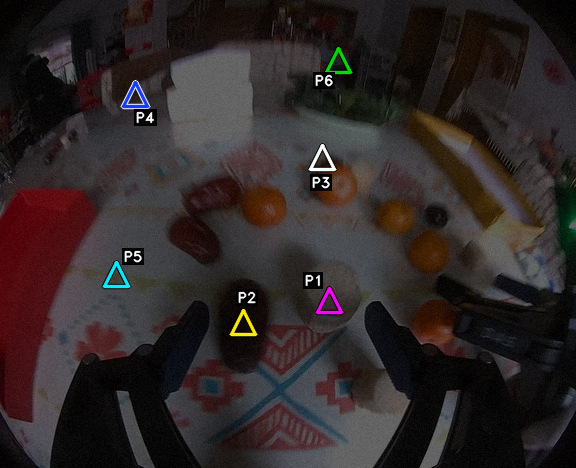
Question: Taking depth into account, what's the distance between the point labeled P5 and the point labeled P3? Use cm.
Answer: Just about 24.8 cm.

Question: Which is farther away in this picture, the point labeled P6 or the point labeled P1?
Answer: I'd go with the point labeled P6.

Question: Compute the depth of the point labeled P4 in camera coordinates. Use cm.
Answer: Depth: 56.4 cm.

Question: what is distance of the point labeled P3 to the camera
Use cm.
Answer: Looks like 25.2 cm.

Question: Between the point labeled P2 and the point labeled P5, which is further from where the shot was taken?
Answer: The more distant is the point labeled P5.

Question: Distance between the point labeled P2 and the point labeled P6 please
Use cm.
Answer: Estimated: 293.5 cm.

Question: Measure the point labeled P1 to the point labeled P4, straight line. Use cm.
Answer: Best guess: 97.8 cm.

